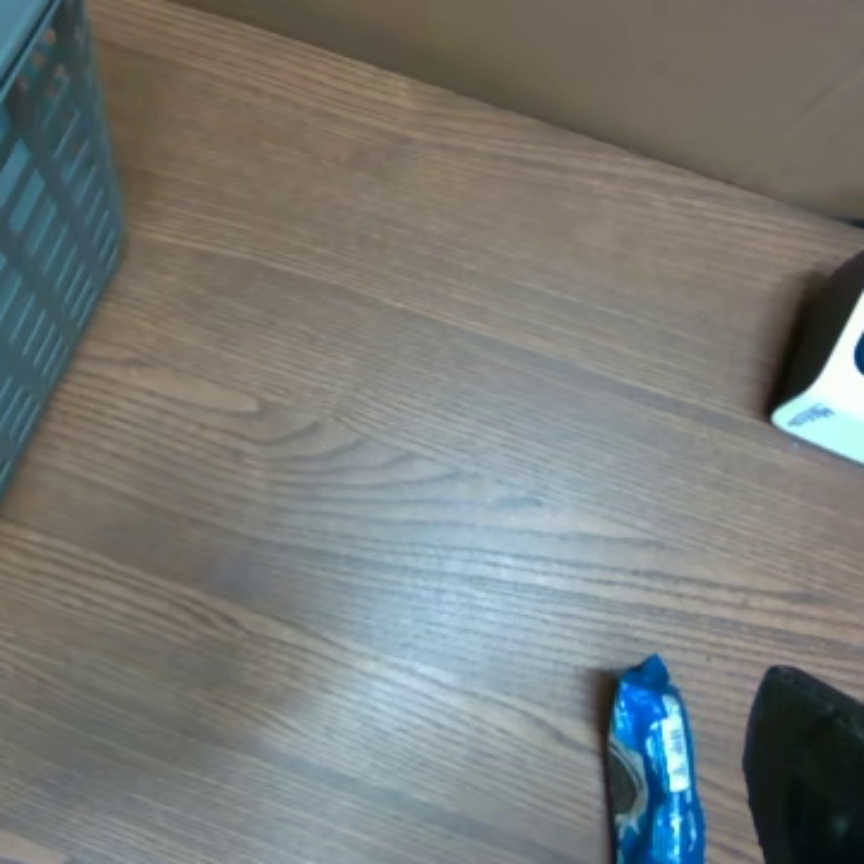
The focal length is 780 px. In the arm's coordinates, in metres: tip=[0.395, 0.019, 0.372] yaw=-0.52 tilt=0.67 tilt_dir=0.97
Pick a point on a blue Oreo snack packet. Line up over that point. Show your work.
Blue Oreo snack packet: at (654, 795)
Where the gripper would land: (280, 627)
Gap right in the image: about 0.207 m
Gap up in the image: about -0.088 m
Image right, in the arm's axes = (cos(yaw), sin(yaw)) = (cos(-0.52), sin(-0.52)) = (0.868, -0.497)
Image up, in the arm's axes = (-sin(yaw), cos(yaw)) = (0.497, 0.868)
Move = gap right * image right + gap up * image up = 0.207 * (0.868, -0.497) + (-0.088) * (0.497, 0.868) = (0.136, -0.179) m
New position = tip + move = (0.395, 0.019) + (0.136, -0.179) = (0.531, -0.160) m
Length of the move = sqrt(0.136^2 + (-0.179)^2) = 0.225 m
Lined up already (within 0.02 m)? 0.225 >= 0.02, so no
